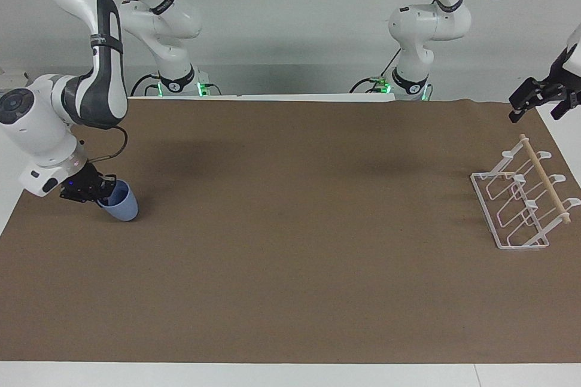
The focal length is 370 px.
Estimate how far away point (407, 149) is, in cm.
112.7
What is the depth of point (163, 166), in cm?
107.7
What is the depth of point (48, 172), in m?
0.716
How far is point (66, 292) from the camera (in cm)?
85.9
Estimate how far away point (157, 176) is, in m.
1.054
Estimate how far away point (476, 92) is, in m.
2.085
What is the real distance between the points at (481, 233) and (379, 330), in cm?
38.9
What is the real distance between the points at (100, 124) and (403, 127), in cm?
86.6
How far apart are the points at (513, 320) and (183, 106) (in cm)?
109.5
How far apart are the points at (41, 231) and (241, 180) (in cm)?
52.7
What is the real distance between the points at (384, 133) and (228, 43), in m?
0.979
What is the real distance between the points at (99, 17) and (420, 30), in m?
0.874
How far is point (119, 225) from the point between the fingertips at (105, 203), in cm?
7.4
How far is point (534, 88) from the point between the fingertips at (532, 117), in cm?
11.9
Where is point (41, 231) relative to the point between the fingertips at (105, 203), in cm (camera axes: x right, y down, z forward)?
-17.4, 7.3, 2.2
